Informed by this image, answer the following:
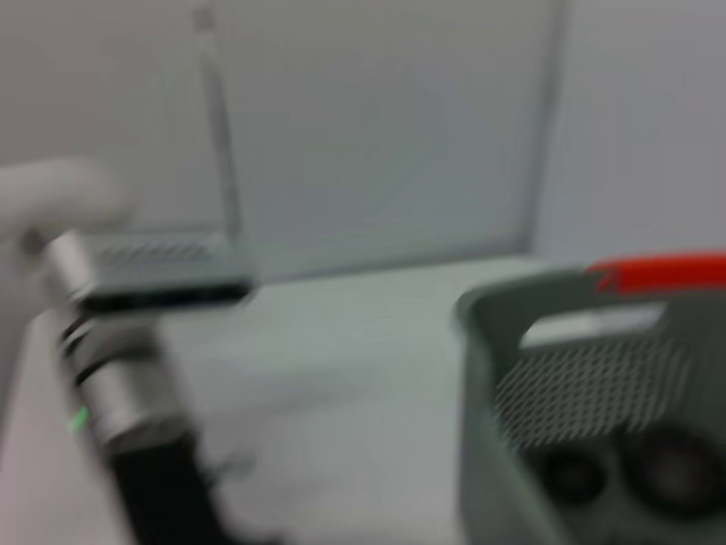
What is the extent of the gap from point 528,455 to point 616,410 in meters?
0.080

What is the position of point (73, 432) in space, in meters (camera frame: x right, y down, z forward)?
(-0.256, 0.134, 0.597)

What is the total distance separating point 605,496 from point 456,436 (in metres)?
0.127

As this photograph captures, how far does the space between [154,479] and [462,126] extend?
0.541m

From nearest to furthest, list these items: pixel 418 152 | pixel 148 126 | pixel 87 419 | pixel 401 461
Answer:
pixel 87 419 → pixel 401 461 → pixel 148 126 → pixel 418 152

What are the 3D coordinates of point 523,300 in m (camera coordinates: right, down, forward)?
(0.105, 0.017, 0.472)

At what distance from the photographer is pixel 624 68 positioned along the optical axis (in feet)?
2.092

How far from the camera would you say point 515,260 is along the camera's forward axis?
851 millimetres

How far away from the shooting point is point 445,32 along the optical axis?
706mm

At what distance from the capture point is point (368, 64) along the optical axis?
698mm

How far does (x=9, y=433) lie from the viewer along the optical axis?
595 mm

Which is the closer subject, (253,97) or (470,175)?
(253,97)

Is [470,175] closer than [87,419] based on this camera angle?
No

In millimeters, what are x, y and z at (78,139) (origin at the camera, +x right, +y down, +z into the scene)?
(-274, -128, 651)

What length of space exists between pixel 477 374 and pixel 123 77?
0.444 meters

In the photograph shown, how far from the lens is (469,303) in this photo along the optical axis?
0.445 metres

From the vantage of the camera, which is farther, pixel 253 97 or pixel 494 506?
pixel 253 97

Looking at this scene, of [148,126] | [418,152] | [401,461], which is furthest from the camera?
[418,152]

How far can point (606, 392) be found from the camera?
54.5cm

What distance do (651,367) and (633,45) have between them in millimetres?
289

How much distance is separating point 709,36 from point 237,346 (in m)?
0.499

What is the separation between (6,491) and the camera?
546 millimetres

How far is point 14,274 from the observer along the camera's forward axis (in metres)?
0.710
